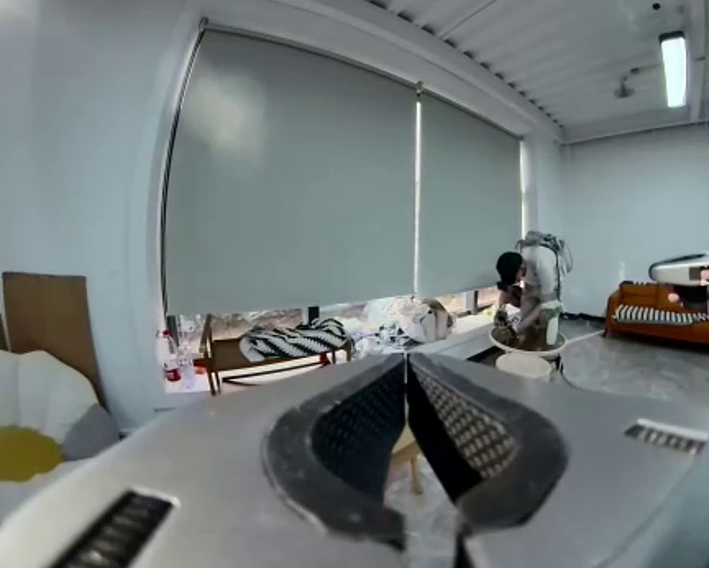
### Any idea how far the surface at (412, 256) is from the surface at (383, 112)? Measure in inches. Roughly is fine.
It's about 46 in.

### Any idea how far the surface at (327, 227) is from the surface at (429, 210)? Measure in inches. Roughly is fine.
It's about 35 in.

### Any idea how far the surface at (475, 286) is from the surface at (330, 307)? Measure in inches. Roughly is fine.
It's about 56 in.

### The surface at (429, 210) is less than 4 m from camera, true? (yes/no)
yes

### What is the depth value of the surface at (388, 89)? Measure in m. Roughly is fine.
I'd say 1.58 m.

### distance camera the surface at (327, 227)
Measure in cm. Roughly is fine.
I'd say 164 cm.

